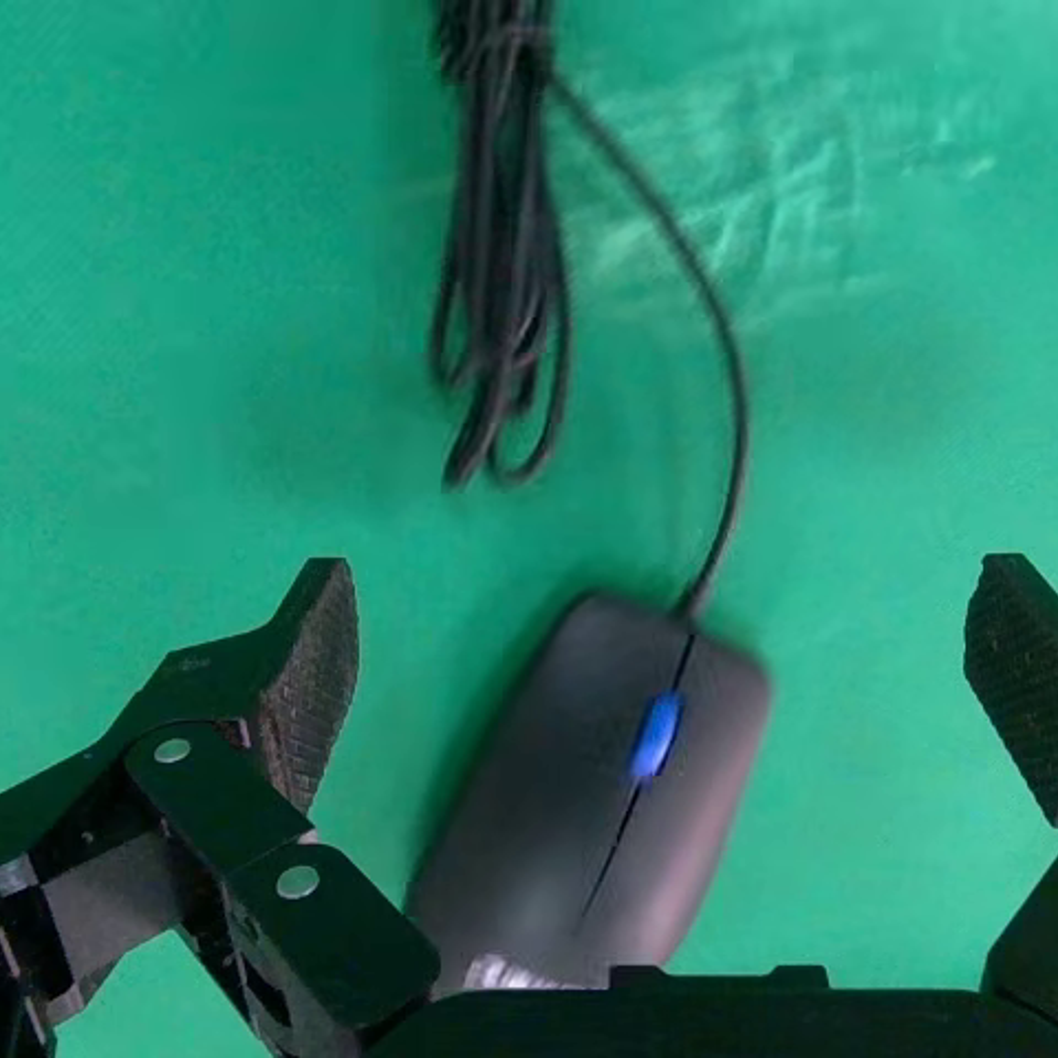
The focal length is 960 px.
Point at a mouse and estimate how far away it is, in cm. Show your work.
Pixel: (600, 796)
Endpoints: (475, 761), (708, 882)
Size in pixels = √((708 − 475)² + (882 − 761)²) = 263 px
True size ≈ 5.7 cm
Distance = focal length × true size / size in pixels = 960 × 5.7 / 263 = 20.8 cm
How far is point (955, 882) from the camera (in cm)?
24.5
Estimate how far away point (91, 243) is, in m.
0.172
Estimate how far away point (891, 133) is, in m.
0.193
